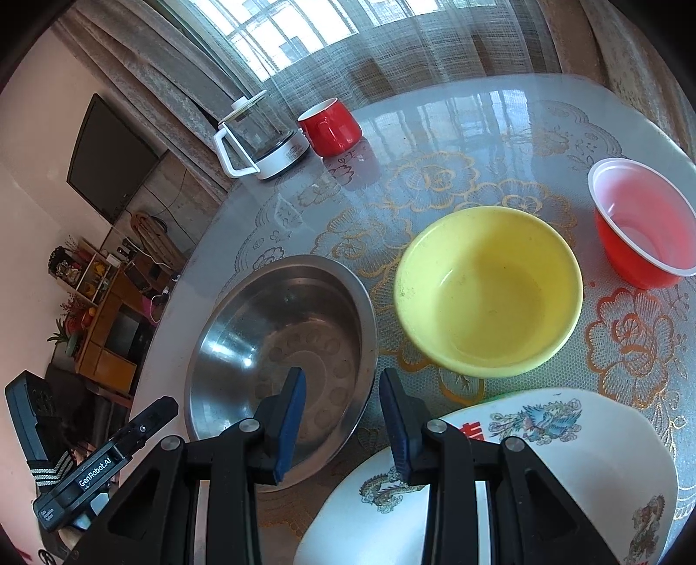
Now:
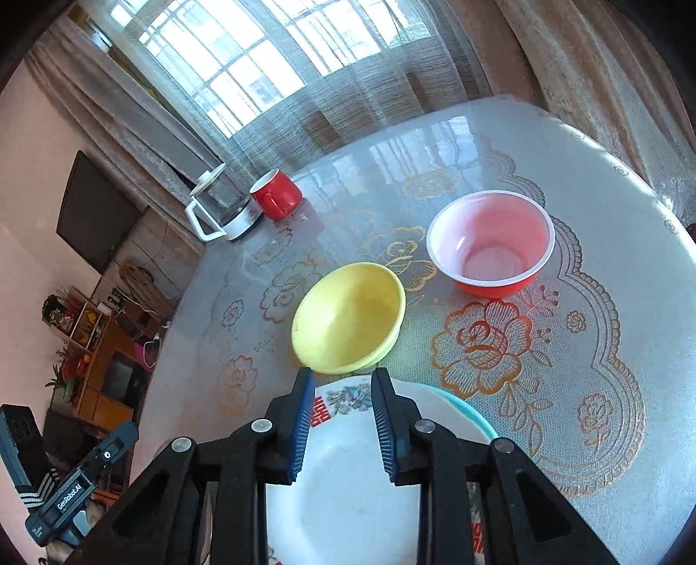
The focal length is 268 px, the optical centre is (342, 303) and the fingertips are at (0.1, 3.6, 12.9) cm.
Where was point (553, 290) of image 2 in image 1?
[684, 291]
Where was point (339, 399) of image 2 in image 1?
[511, 427]
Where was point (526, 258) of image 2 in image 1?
[664, 249]
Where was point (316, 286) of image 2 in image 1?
[426, 230]
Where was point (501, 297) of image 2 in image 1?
[648, 288]
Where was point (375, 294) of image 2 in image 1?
[509, 256]
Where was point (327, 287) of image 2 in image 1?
[443, 234]
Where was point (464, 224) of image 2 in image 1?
[610, 191]
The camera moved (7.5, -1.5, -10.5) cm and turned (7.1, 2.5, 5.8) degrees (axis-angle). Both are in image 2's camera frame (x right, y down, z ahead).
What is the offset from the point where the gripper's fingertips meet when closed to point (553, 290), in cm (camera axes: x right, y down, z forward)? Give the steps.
In image 1: (684, 291)
Lens distortion: too large to triangulate
Depth: about 18.6 cm
Right of the camera: about 19.1 cm
Down from the camera: about -1.2 cm
From the fingertips = (right, down, depth) - fingertips = (19.1, -1.2, 18.6) - (0.1, 3.6, 12.9) = (19.0, -4.8, 5.7) cm
Between the fingers? no
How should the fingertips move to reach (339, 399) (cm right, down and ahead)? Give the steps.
In image 1: (511, 427)
Lens distortion: too large to triangulate
Depth: about 19.0 cm
Right of the camera: about -0.2 cm
Down from the camera: about 7.1 cm
From the fingertips = (right, down, depth) - fingertips = (-0.2, 7.1, 19.0) - (0.1, 3.6, 12.9) = (-0.3, 3.5, 6.1) cm
Between the fingers? no
